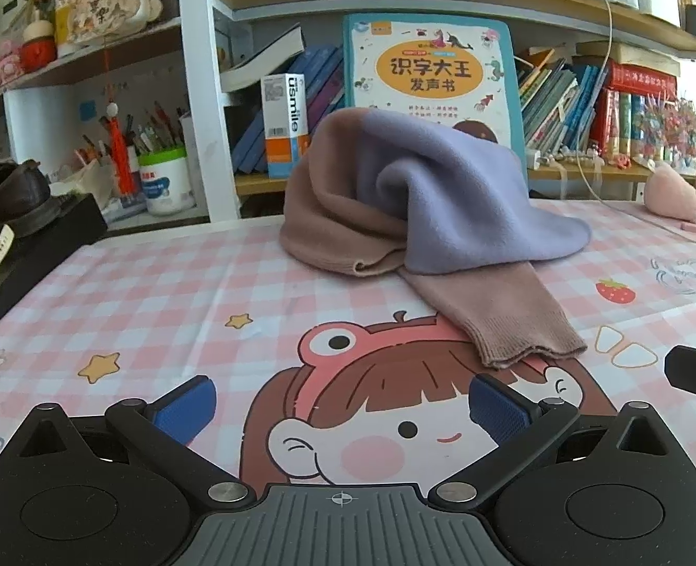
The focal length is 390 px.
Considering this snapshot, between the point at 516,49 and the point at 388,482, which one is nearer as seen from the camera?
the point at 388,482

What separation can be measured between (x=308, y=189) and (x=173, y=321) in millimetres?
187

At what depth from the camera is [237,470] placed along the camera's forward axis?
16.2cm

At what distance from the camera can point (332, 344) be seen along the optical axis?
24.7cm

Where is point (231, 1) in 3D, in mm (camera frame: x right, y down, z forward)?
(-167, -407, 438)

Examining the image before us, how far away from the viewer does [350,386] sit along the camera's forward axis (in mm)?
211

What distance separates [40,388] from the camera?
20.8 cm

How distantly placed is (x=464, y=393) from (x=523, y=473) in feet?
0.459

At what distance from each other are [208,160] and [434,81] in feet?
1.051

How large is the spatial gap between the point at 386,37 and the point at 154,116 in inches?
17.79

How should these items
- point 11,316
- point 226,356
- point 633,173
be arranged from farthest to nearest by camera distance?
point 633,173, point 11,316, point 226,356

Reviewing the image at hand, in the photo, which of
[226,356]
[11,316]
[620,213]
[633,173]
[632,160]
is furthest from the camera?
[632,160]

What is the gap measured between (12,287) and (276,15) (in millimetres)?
535

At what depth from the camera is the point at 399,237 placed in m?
0.355

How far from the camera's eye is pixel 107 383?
0.710ft

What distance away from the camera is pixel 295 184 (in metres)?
0.392

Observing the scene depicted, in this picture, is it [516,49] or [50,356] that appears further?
[516,49]

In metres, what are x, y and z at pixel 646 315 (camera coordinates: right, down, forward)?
(0.231, 0.025, 0.237)

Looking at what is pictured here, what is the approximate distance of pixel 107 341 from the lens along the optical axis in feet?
0.857

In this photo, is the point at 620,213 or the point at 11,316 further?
the point at 620,213

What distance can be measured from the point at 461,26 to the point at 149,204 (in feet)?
1.795

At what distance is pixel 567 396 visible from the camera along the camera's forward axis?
0.183m

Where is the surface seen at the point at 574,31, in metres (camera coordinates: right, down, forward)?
(0.456, -0.504, 0.565)
